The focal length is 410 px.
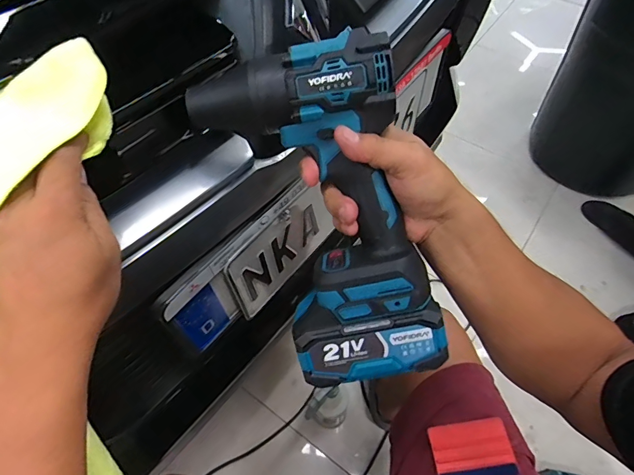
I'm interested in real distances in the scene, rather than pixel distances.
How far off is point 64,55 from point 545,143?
146.0cm

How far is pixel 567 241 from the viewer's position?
1.272m

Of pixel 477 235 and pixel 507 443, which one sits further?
pixel 507 443

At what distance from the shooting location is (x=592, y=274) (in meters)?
1.221

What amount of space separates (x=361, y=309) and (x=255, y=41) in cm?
23.9

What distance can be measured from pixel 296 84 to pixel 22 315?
0.702 feet

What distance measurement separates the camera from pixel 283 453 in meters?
1.001

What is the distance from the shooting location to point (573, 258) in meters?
1.252

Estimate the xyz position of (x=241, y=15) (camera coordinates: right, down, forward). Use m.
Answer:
(-0.063, -0.185, 0.344)

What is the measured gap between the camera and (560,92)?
1.172 meters

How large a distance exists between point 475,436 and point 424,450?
0.070m

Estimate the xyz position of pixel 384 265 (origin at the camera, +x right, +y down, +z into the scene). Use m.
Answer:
(0.050, 0.021, 0.306)

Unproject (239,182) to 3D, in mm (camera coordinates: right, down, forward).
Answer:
(-75, -53, 396)

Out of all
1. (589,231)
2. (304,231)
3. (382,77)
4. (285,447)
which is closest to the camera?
(382,77)

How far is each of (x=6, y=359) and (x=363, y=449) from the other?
0.947 meters

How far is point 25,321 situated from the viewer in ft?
0.719

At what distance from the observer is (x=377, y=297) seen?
30.7cm

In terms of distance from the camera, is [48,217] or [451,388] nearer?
[48,217]

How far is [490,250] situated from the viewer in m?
0.340

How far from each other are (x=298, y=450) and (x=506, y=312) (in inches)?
32.32

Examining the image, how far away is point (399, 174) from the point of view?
0.293m

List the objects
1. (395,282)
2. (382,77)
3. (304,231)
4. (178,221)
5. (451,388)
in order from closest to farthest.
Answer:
1. (382,77)
2. (395,282)
3. (178,221)
4. (304,231)
5. (451,388)

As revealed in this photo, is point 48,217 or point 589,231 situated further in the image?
point 589,231
